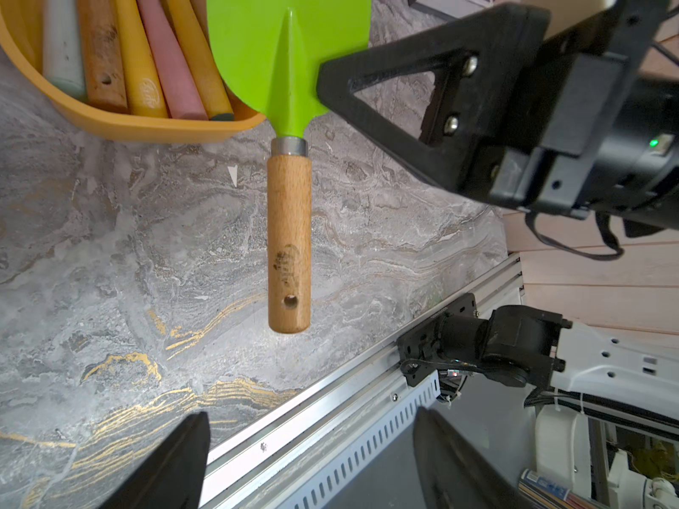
the wooden handle at (288, 247) distance from lens	0.133 m
measured depth of pixel (640, 158)	0.124 m
pixel (293, 54) depth estimate	0.133 m
pixel (285, 239) depth (from camera)	0.133 m
pixel (289, 457) to the wooden handle at (288, 247) straight line	0.256 m
farther from lens, pixel (265, 21) or pixel (483, 367)	Pixel (483, 367)
pixel (479, 468) depth from viewpoint	0.068 m
camera range to pixel (289, 457)	0.289 m
